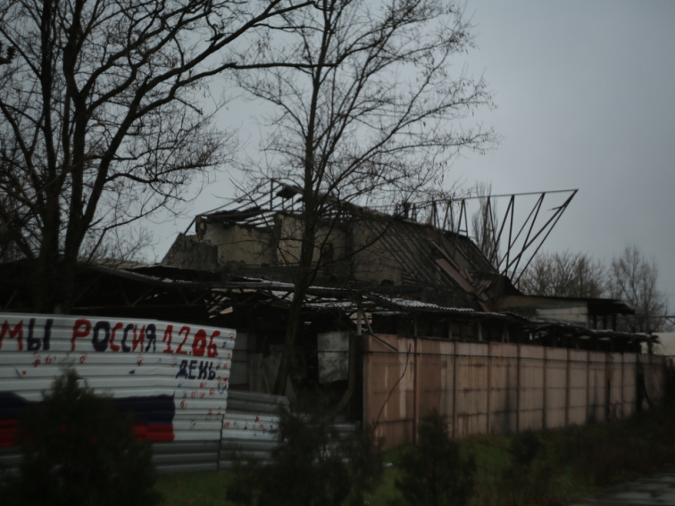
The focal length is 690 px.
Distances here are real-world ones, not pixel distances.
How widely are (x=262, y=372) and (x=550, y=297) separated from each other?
21088 millimetres

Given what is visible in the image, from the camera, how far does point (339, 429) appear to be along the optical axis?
717 cm

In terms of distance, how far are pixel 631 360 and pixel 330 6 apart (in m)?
25.8

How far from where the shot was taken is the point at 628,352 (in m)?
34.5

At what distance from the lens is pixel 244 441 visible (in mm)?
11204

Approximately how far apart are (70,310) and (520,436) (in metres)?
8.06

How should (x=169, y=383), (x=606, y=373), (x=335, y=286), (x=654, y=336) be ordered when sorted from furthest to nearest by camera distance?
1. (x=654, y=336)
2. (x=606, y=373)
3. (x=335, y=286)
4. (x=169, y=383)

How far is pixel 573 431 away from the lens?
2351 cm

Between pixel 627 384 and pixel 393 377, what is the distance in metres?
20.8

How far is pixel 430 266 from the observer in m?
32.0

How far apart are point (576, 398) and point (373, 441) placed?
2085 centimetres

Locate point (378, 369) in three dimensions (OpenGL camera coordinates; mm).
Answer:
(860, -2459, -14666)

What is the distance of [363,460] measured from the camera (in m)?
6.79

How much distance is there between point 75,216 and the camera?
11821mm

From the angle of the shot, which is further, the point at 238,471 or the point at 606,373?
the point at 606,373

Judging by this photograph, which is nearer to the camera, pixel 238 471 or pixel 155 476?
pixel 155 476

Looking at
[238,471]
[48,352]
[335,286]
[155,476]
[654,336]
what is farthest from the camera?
[654,336]

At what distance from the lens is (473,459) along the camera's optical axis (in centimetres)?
806

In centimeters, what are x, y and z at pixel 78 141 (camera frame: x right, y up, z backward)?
(-443, 191, -1178)

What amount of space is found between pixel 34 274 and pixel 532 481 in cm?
868

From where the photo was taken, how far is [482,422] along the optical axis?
63.7 ft

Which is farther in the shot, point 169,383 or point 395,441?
point 395,441

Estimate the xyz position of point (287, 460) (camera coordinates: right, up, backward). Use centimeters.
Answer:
(-45, -188, -625)
